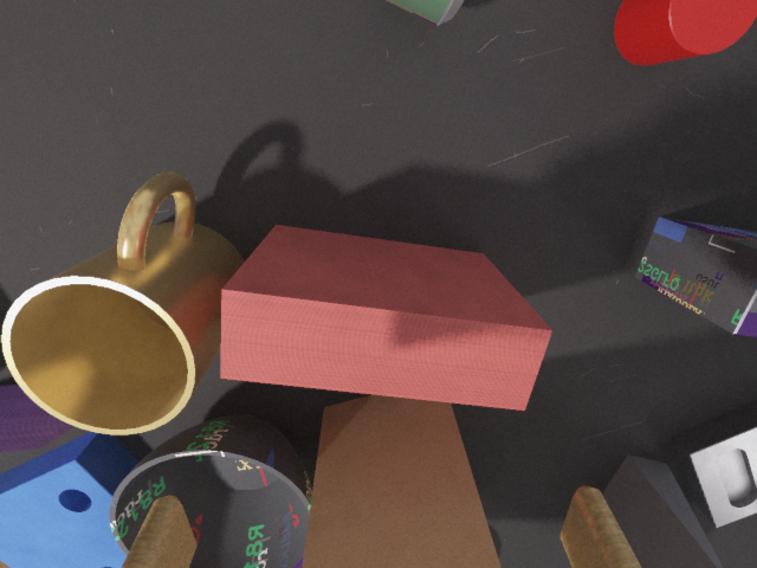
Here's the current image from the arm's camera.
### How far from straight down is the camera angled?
Approximately 22°.

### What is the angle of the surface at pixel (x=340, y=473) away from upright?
Approximately 0°.

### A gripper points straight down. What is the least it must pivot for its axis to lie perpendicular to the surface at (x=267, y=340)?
Approximately 0°.

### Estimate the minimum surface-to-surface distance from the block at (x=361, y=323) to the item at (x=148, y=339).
Approximately 1.4 cm.

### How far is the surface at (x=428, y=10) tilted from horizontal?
Approximately 82°.

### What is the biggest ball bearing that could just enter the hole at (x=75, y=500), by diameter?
Approximately 2.1 cm.

